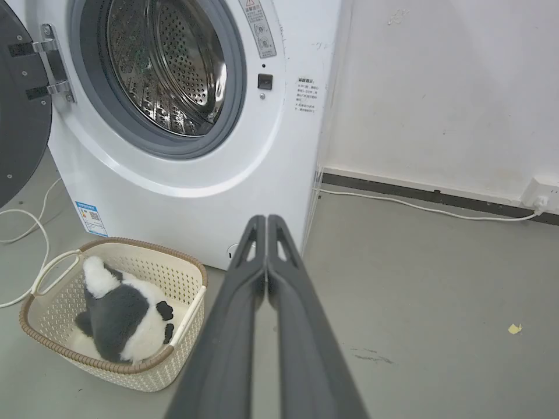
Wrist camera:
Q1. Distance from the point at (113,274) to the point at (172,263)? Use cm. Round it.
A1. 12 centimeters

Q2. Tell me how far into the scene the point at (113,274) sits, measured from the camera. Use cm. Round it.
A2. 56 centimeters

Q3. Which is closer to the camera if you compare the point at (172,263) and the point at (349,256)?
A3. the point at (172,263)

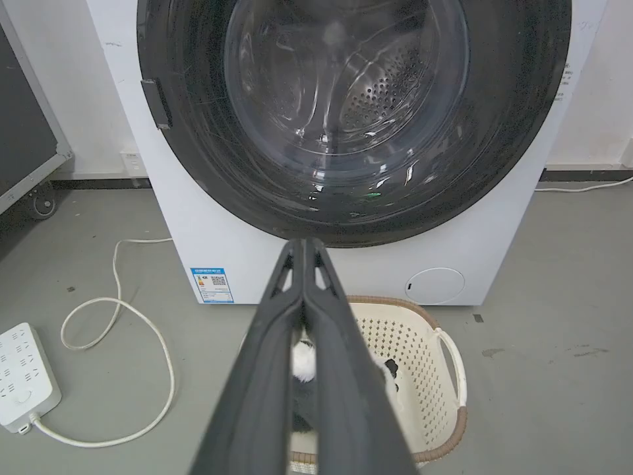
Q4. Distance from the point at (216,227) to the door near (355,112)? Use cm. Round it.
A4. 30 centimeters

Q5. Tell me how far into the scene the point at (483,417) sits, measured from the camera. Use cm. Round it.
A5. 54 centimeters

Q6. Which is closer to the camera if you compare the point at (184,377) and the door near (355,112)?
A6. the door near (355,112)

